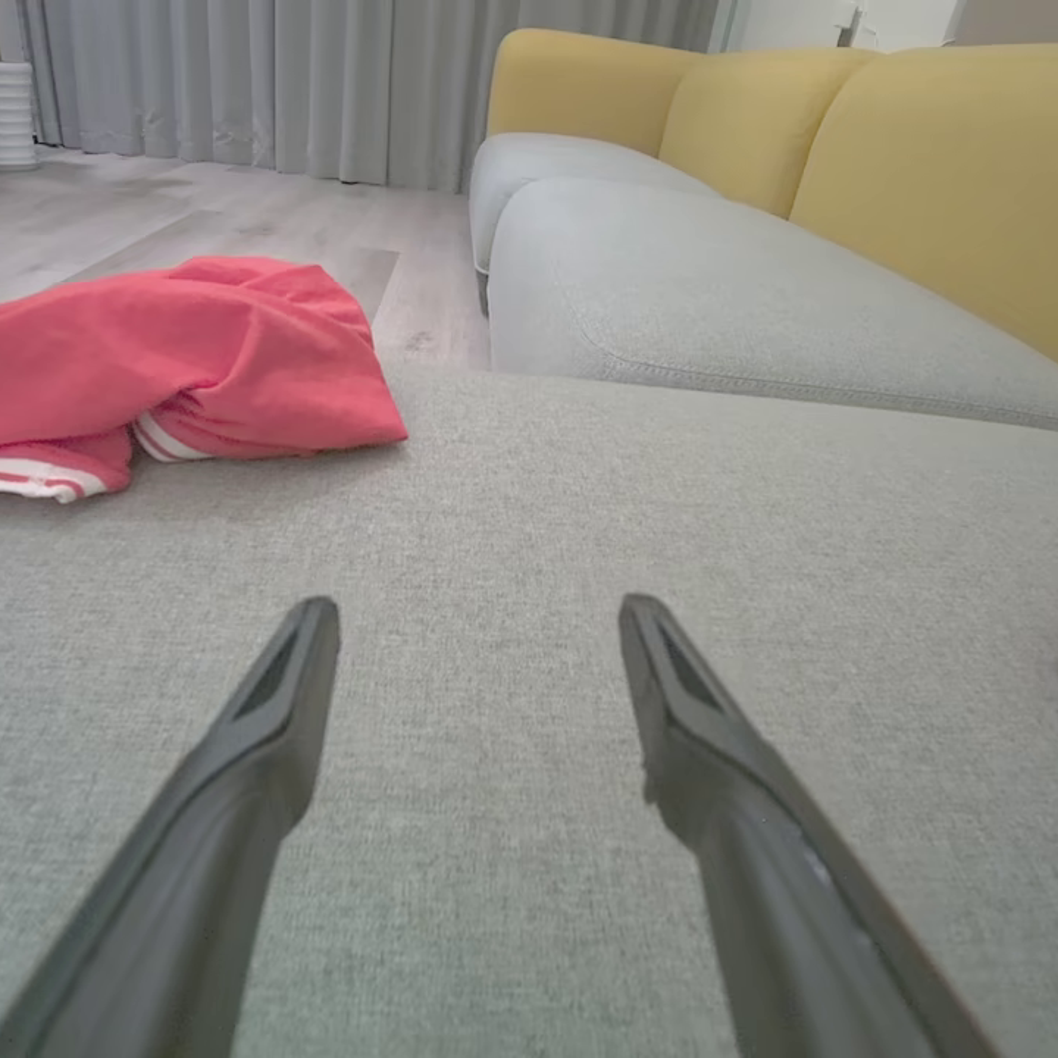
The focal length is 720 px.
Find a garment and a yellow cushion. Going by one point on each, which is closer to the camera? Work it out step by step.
Garment: at (210, 354), depth ≈ 25.1 cm
Yellow cushion: at (751, 100), depth ≈ 175.1 cm
Comparison: 25.1 < 175.1
Closer: garment
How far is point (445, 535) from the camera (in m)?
0.25
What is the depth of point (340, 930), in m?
0.15
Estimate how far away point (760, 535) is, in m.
0.28
